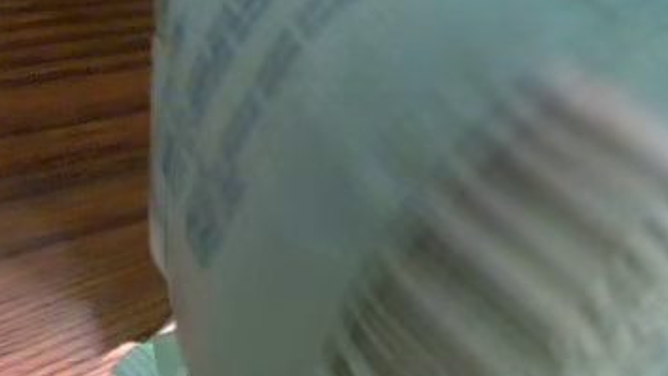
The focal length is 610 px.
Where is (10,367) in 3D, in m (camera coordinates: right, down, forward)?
(-0.056, 0.031, 0.107)

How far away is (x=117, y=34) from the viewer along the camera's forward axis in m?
0.090

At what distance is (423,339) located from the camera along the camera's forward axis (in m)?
0.053

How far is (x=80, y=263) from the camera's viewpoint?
4.14 inches

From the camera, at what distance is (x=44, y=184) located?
9.4 centimetres

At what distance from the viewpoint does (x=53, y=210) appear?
0.319 ft

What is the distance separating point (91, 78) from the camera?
0.297ft

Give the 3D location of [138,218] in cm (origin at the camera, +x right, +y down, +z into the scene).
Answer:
(-3.4, 0.5, 10.8)

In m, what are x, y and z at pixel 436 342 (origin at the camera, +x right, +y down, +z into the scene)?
(0.009, 0.013, 0.053)

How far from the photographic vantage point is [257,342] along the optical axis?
0.061 metres

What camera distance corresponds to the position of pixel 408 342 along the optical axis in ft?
0.177

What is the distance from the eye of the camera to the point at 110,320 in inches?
4.55
